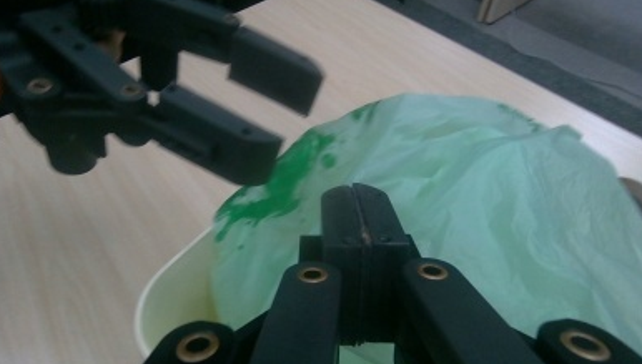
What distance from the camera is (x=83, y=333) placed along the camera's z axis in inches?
11.28

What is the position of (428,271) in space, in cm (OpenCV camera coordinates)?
(2.1, 1.8, 7.2)

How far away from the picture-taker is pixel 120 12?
0.150m

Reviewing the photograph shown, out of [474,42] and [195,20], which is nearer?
[195,20]

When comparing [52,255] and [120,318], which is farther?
[52,255]

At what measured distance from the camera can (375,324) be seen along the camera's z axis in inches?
3.15

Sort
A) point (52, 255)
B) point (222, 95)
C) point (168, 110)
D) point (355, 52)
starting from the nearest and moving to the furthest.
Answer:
point (168, 110) → point (52, 255) → point (222, 95) → point (355, 52)

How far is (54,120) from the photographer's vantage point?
0.111 meters

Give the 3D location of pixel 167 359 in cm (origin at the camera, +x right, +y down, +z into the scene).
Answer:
(-2.2, 2.6, 5.1)

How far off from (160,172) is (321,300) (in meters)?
0.364

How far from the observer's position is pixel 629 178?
0.355 meters

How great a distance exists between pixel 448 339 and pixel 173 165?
1.249ft

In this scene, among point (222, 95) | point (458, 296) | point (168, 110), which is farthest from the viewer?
point (222, 95)

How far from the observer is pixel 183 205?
0.356m

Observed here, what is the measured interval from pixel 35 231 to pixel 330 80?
1.173 ft

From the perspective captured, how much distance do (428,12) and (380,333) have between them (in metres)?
1.917

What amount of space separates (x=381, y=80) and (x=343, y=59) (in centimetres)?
6.6

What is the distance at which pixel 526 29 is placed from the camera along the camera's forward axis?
164.1 cm

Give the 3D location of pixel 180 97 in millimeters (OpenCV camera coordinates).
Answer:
(-42, -25, 107)

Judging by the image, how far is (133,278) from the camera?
313mm

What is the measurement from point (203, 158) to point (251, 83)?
0.061 meters

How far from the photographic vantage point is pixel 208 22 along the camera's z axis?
152 millimetres
